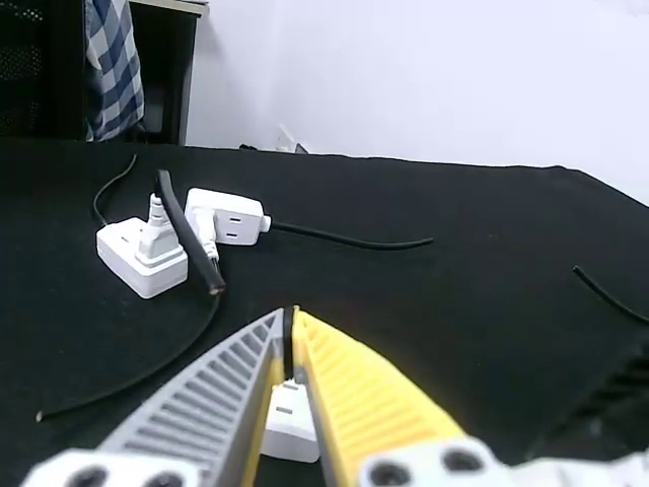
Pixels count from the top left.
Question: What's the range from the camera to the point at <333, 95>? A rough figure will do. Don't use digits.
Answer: Fifty-six inches.

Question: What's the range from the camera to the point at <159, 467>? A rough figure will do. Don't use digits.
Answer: Three inches.

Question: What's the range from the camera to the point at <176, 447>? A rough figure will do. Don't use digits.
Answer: Three inches.

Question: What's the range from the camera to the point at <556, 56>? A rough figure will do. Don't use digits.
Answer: Twenty-nine inches.

